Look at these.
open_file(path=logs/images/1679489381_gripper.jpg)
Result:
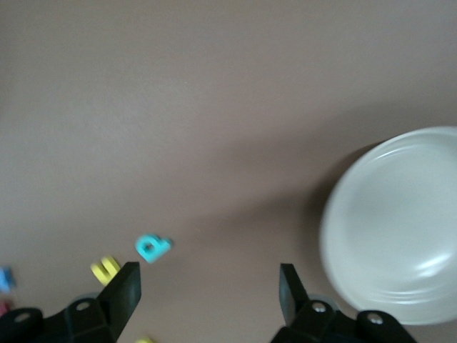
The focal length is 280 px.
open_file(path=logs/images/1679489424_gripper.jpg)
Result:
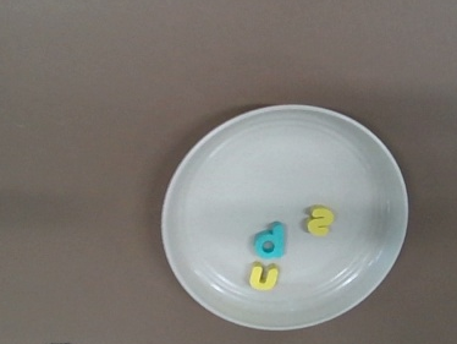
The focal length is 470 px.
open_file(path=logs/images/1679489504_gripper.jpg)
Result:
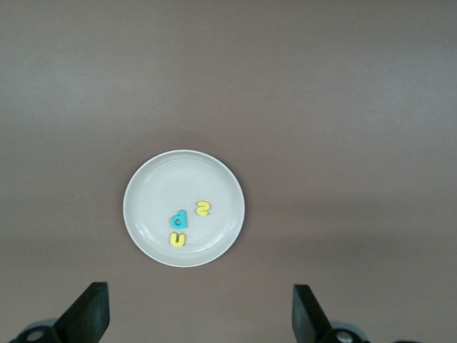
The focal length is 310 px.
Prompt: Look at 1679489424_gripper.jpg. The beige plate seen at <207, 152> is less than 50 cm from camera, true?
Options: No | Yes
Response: Yes

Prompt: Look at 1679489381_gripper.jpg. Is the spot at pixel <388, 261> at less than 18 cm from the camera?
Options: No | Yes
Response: No

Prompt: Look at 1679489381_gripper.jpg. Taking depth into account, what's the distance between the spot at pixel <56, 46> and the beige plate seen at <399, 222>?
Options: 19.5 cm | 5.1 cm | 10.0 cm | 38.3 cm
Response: 38.3 cm

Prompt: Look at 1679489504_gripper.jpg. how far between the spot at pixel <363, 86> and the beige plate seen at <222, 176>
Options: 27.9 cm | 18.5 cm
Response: 27.9 cm

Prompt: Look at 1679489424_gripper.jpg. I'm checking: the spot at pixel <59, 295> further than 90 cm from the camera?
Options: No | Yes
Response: No

